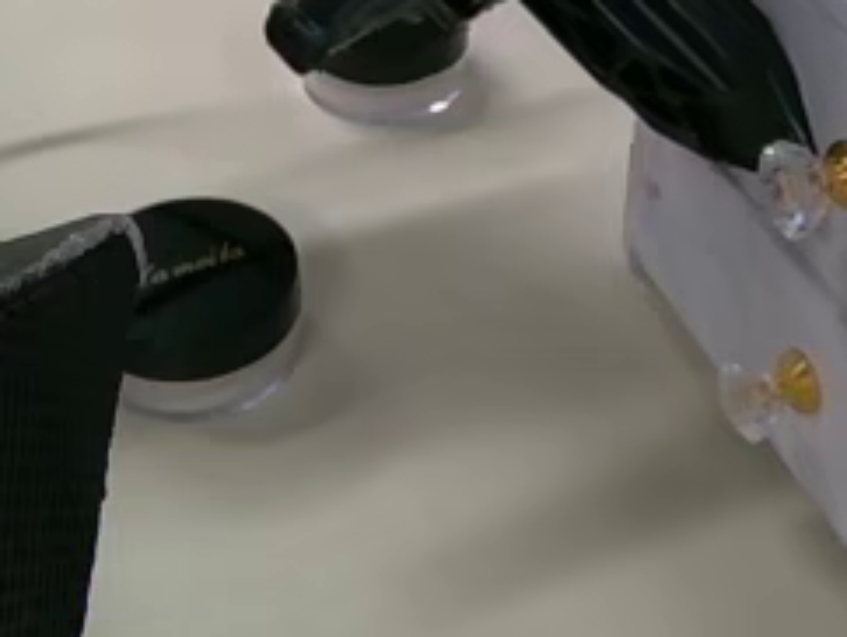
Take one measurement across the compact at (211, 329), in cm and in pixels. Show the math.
True size ≈ 5.2 cm
Opposite edges: (211, 201), (211, 414)
Size in pixels = 414 − 201 = 213 px
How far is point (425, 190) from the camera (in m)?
0.384
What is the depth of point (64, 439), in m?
0.084
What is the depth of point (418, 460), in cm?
30.8
